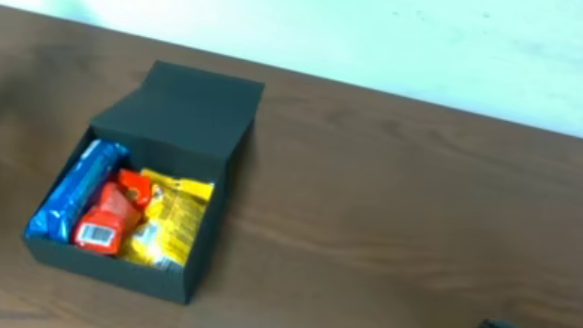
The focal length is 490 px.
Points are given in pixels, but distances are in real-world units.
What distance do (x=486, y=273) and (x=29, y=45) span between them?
2.724 ft

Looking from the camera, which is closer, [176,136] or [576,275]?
[176,136]

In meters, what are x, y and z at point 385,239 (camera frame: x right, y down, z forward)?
(0.125, 0.103, 0.677)

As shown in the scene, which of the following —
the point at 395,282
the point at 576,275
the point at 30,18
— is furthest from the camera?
the point at 30,18

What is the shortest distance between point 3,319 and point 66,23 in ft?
1.927

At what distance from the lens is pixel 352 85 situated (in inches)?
34.39

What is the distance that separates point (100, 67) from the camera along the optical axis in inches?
32.18

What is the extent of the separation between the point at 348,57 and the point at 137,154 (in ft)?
1.326

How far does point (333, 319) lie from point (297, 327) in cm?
4.5

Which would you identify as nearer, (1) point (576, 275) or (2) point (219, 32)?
(1) point (576, 275)

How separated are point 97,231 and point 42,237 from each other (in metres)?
0.065

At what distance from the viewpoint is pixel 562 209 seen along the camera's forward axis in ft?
2.482

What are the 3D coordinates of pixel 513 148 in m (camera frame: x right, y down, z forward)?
(0.351, -0.024, 0.824)

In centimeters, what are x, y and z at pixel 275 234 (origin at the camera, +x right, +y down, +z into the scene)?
(-2.4, 9.6, 65.3)

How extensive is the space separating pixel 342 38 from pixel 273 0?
0.129 meters

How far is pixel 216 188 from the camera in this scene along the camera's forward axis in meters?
0.611

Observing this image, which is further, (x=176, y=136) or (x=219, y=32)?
(x=219, y=32)

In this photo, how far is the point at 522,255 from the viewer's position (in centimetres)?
69.3

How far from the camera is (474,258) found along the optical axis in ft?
2.223

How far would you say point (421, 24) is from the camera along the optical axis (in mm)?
785

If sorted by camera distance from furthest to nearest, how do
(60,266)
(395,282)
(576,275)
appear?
(576,275)
(395,282)
(60,266)

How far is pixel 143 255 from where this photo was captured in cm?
55.4

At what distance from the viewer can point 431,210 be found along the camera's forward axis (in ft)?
2.360
